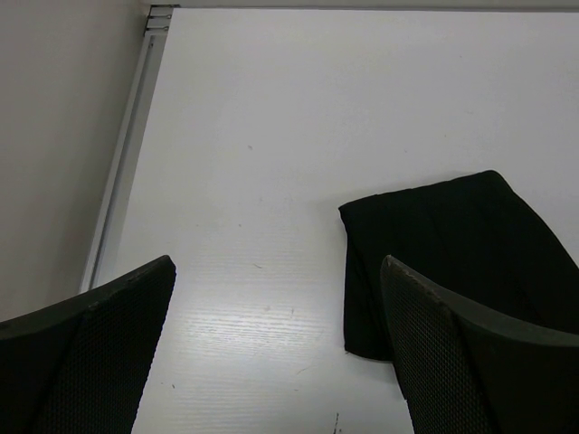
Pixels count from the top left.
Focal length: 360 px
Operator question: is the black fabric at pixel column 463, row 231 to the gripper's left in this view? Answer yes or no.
no

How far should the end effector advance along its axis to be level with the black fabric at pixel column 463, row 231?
17.9 cm ahead.

